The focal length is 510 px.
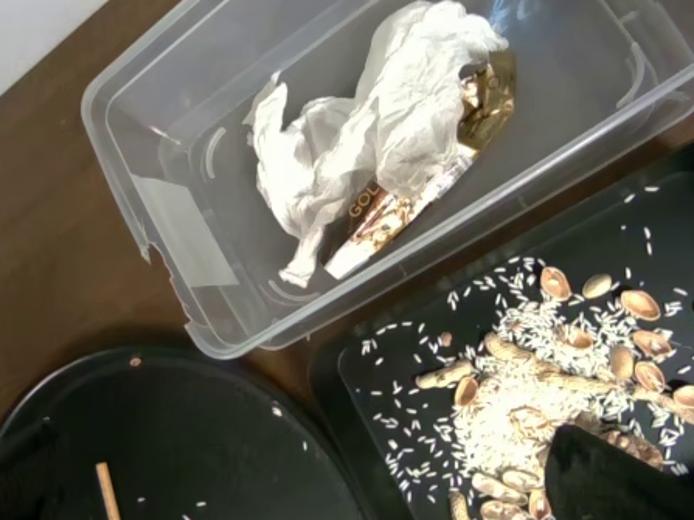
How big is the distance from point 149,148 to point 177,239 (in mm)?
94

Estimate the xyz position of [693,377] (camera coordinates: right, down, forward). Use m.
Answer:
(0.194, 0.067, 0.298)

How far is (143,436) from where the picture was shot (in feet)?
1.233

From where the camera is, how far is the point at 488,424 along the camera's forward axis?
320mm

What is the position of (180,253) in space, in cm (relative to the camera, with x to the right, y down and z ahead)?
(-9.7, -0.4, 28.7)

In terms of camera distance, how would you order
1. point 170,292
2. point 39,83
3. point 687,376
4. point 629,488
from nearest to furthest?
point 629,488 → point 687,376 → point 170,292 → point 39,83

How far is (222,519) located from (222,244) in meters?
0.200

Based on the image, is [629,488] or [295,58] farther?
[295,58]

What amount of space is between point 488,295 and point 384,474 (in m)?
0.135

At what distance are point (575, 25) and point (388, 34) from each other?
11.7 centimetres

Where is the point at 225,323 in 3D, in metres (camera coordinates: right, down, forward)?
(-0.067, 0.035, 0.273)

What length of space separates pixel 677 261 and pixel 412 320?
6.12 inches

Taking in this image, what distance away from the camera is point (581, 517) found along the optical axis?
86 mm

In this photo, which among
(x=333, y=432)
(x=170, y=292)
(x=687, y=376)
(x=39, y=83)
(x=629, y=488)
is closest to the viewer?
(x=629, y=488)

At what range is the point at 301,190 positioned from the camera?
13.41 inches

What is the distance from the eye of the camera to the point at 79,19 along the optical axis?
16.38 inches

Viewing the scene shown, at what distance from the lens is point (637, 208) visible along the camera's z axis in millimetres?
311

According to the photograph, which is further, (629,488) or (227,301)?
(227,301)

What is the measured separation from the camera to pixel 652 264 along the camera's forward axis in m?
0.307

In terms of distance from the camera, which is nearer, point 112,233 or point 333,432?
point 333,432

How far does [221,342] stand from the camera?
0.257 metres

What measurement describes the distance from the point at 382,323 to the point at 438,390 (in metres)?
0.055

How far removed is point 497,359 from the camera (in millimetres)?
322
